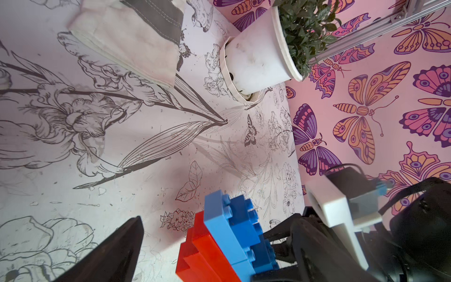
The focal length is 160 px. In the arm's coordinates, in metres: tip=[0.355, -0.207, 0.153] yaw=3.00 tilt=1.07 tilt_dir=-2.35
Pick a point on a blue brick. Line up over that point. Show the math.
Blue brick: at (265, 262)
Going straight down, the gripper lands at: (129, 211)
Gap right in the image: about 0.105 m
Gap up in the image: about -0.048 m
Image right, in the arm's axes = (cos(yaw), sin(yaw)) = (cos(3.00), sin(3.00)) = (-0.990, 0.141)
Image up, in the arm's axes = (-sin(yaw), cos(yaw)) = (-0.141, -0.990)
Move = gap right * image right + gap up * image up = 0.105 * (-0.990, 0.141) + (-0.048) * (-0.141, -0.990) = (-0.097, 0.062) m
Goal = tip + move = (0.355, -0.207) + (-0.097, 0.062) = (0.258, -0.145) m
Length of the move = sqrt((-0.097)^2 + 0.062^2) = 0.115 m
Already lined up (within 0.02 m)? 0.115 >= 0.02, so no
